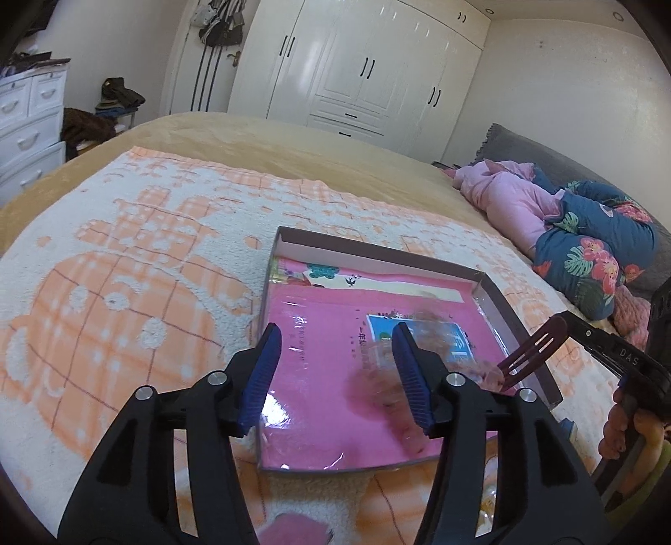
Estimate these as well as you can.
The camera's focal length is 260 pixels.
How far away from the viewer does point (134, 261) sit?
Its depth is about 0.196 m.

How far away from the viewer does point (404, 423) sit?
Its depth is about 0.163 m.

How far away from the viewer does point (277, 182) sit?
Its depth is about 0.453 m.

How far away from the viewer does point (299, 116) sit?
Its depth is about 2.154 m.

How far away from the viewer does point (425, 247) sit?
Its depth is about 0.409 m.

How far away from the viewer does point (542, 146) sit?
Its depth is about 1.297 m.

